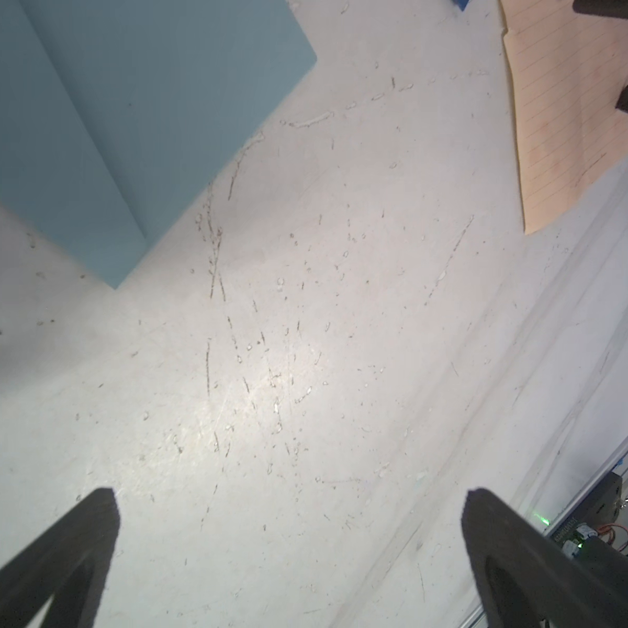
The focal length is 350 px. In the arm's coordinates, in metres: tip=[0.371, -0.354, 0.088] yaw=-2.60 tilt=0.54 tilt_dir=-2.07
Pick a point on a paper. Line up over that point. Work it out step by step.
Paper: at (573, 55)
Going straight down, the gripper lands at: (225, 404)
Offset right in the picture ~ 0.216 m
Offset up in the picture ~ 0.163 m
Picture right, in the arm's axes = (cos(yaw), sin(yaw)) = (cos(-2.60), sin(-2.60)) = (-0.857, -0.516)
Picture up, in the arm's axes = (-sin(yaw), cos(yaw)) = (0.516, -0.857)
Move = offset right * picture right + offset up * picture up = 0.216 * (-0.857, -0.516) + 0.163 * (0.516, -0.857) = (-0.101, -0.251) m
Target = tip + move = (0.371, -0.354) + (-0.101, -0.251) = (0.270, -0.605) m
Length of the move = sqrt((-0.101)**2 + (-0.251)**2) = 0.271 m
Lined up already (within 0.02 m)? 0.271 >= 0.02, so no
